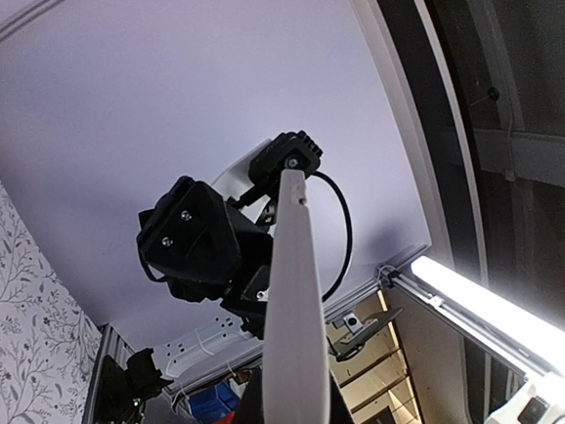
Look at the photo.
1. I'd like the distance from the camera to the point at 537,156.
Roughly 1756 millimeters.
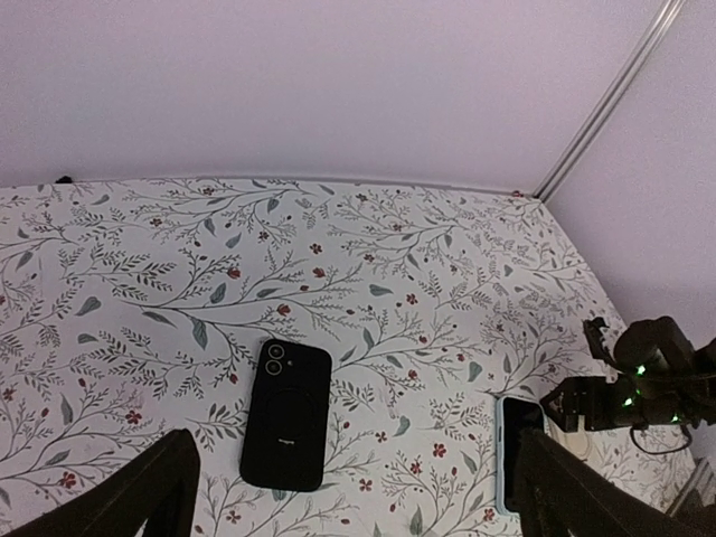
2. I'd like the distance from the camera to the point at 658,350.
Roughly 270 millimeters.
